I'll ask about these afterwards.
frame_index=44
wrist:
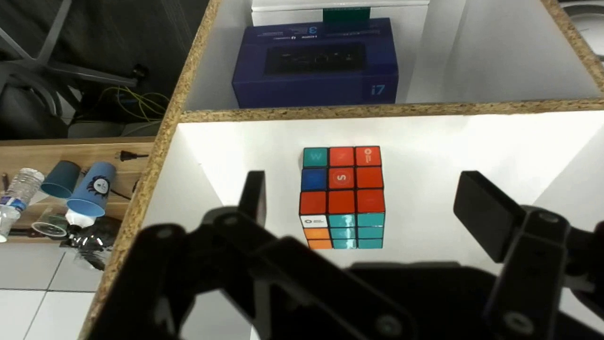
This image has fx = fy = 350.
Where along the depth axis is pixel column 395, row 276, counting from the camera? 9.0 centimetres
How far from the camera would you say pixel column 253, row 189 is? 13.6 centimetres
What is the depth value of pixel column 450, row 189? 28.4 centimetres
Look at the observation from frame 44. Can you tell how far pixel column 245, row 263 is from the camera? 9.7 centimetres
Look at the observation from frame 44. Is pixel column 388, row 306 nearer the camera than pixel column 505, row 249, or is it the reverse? pixel column 388, row 306
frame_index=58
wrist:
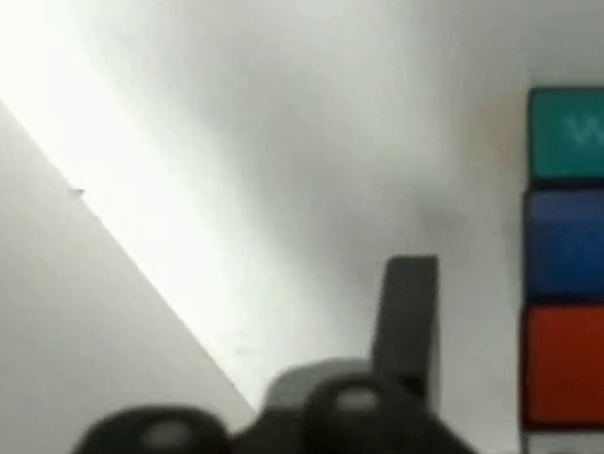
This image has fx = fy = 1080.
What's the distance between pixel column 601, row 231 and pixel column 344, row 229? 6.1 centimetres
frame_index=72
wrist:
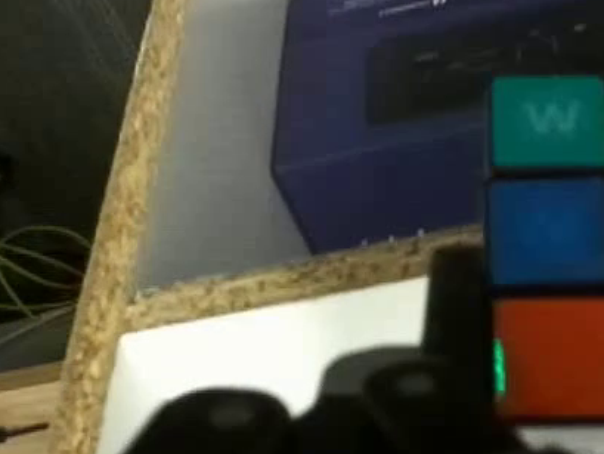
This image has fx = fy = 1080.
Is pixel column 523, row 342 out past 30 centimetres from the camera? no
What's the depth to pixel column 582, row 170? 15.2 centimetres
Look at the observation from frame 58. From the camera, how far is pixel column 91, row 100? 18.5 centimetres
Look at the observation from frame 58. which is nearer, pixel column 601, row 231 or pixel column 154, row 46 pixel column 601, row 231
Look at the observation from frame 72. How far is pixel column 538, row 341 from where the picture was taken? 13.8 centimetres
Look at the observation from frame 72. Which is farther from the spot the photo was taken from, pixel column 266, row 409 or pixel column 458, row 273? pixel column 458, row 273
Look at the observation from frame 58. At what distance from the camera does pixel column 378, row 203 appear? 19.1 centimetres
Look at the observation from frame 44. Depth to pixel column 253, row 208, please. 12.4 centimetres
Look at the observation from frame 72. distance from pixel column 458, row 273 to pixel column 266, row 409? 4.5 centimetres
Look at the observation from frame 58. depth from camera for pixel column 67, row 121 19.0 centimetres
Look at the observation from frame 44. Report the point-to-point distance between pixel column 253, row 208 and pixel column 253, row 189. 1.4 centimetres
